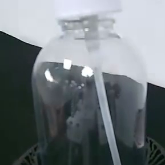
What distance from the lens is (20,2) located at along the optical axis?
1.460 feet

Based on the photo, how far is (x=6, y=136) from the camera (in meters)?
0.234

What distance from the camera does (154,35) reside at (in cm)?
34.0

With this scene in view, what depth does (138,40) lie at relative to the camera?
0.356 meters

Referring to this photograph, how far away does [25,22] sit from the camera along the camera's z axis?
17.96 inches

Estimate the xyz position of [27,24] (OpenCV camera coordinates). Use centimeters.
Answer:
(-9.3, -9.7, 45.6)

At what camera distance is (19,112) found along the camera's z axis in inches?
10.35

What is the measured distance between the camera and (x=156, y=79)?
1.173 ft

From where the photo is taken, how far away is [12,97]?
0.933ft

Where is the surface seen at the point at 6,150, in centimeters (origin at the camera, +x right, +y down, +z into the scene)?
(-6.3, 5.7, 22.0)

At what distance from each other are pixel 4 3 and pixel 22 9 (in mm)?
41

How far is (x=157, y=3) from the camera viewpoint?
0.322 m

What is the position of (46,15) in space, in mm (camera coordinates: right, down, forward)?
(-55, -105, 426)
